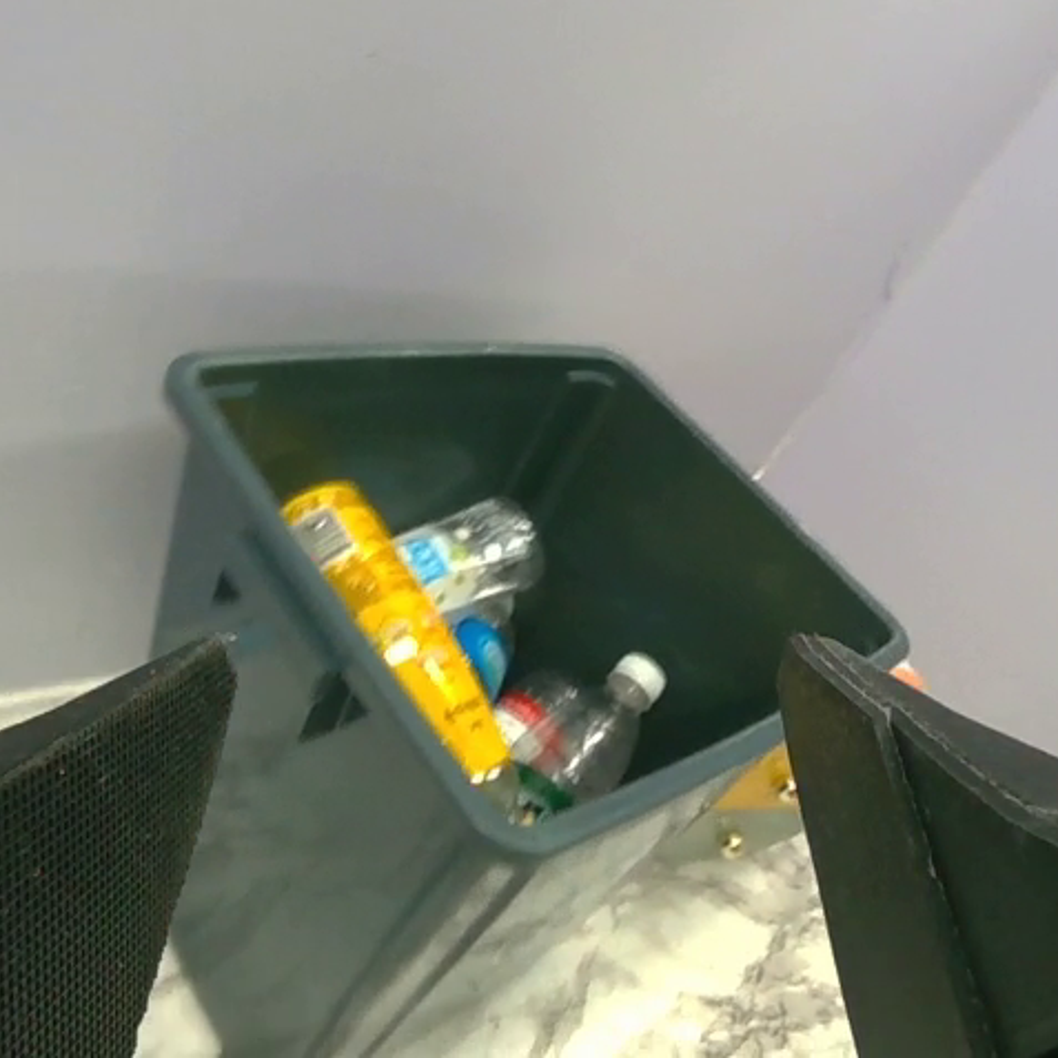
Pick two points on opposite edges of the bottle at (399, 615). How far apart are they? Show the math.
Actual span ≈ 18.1 cm
Opposite edges: (309, 488), (513, 776)
Span in pixels = √((513 - 309)² + (776 - 488)²) = 353 px
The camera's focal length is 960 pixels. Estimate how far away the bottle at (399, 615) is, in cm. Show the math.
Depth = focal length × actual span / span in pixels = 960 × 18.1 / 353 = 49.2 cm
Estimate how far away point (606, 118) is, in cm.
55.8
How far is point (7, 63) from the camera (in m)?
0.37
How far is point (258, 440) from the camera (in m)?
0.47
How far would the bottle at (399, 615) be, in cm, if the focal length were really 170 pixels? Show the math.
Depth = focal length × actual span / span in pixels = 170 × 18.1 / 353 = 8.7 cm
